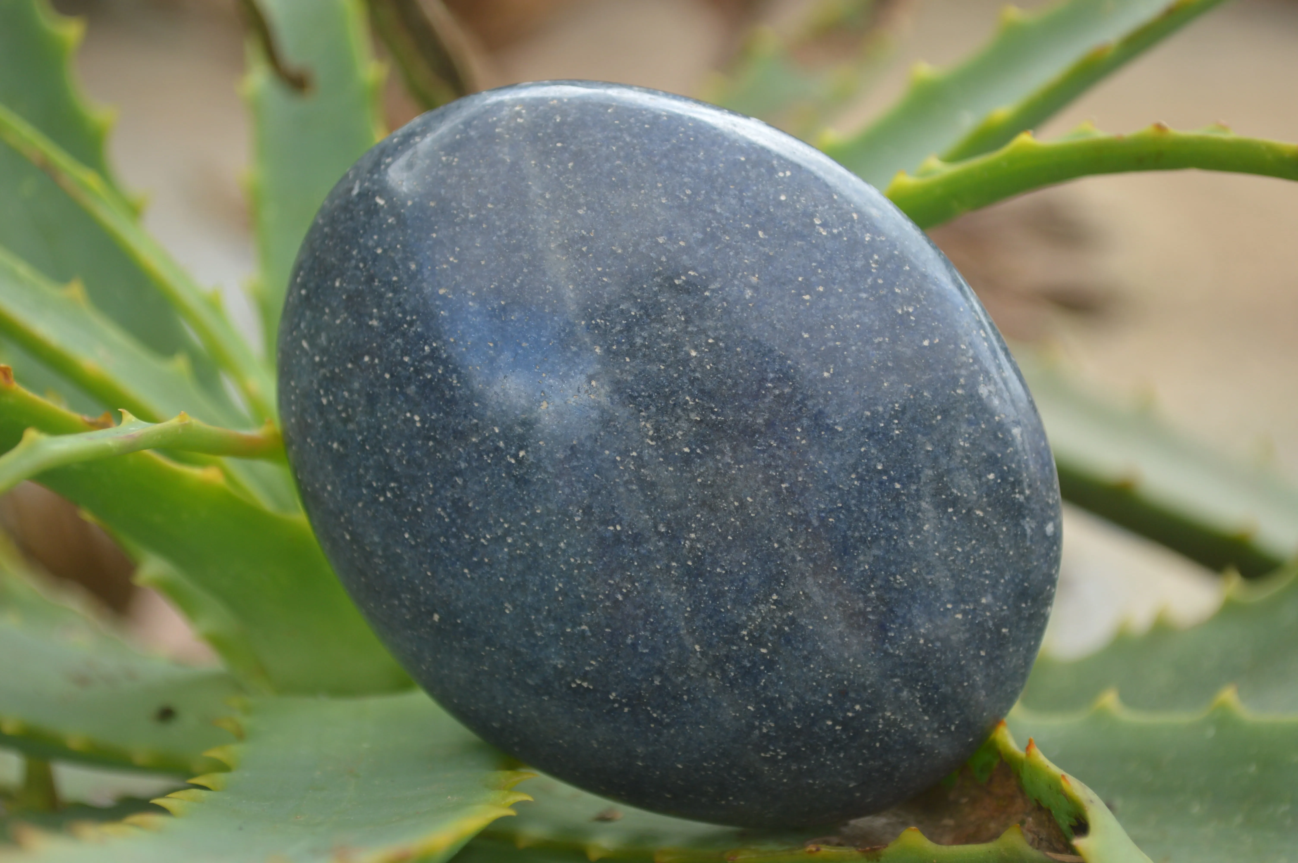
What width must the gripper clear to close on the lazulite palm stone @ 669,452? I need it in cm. Approximately 5.4 centimetres.
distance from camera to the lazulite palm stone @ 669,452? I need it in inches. Approximately 5.4 inches.
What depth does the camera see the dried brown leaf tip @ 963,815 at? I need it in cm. Approximately 15.1 centimetres.
